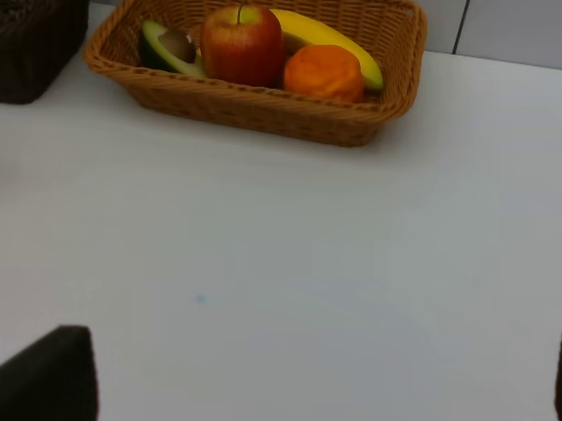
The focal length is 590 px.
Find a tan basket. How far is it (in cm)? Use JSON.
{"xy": [255, 116], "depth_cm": 53.6}
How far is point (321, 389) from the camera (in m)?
0.395
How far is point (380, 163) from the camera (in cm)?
54.9
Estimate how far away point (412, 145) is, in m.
0.569
